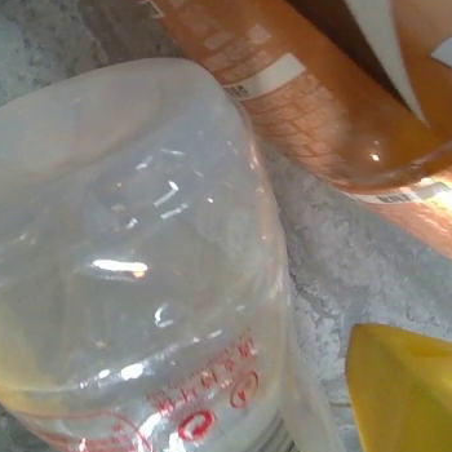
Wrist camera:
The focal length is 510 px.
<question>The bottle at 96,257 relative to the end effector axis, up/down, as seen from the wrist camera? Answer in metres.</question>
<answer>up: 0.027 meters</answer>
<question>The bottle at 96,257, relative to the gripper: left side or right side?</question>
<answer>left</answer>
